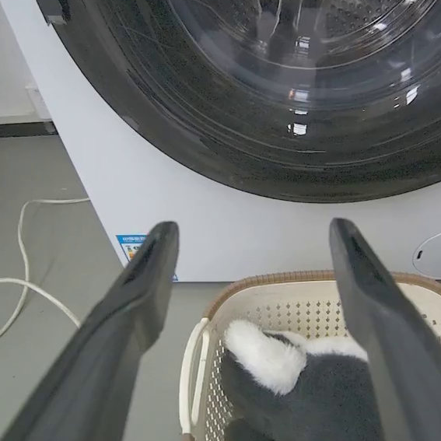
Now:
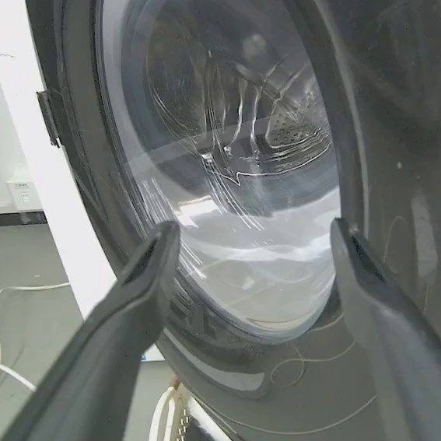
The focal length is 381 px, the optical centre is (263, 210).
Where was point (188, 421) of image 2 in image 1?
[223, 351]
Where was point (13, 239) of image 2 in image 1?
[39, 149]
